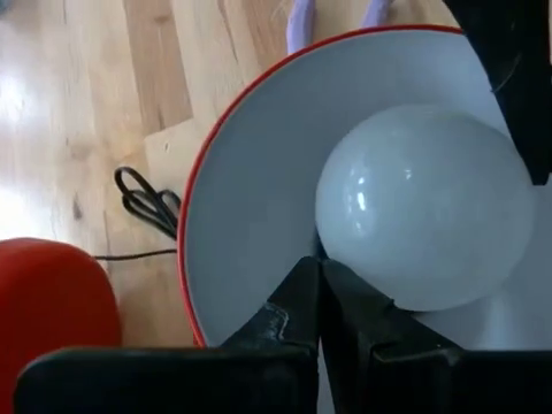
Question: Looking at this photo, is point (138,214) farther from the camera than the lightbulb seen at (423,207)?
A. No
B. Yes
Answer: B

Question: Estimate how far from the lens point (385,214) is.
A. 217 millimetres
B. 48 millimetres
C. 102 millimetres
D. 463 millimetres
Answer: C

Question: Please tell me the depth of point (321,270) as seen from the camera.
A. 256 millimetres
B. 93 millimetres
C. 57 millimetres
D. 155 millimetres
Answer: B

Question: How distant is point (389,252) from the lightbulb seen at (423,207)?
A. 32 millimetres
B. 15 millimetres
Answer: B

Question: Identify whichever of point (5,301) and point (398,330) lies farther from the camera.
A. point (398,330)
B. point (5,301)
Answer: B

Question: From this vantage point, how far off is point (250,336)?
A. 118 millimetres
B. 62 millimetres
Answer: B

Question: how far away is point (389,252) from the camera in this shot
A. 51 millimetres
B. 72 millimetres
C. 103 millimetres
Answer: C

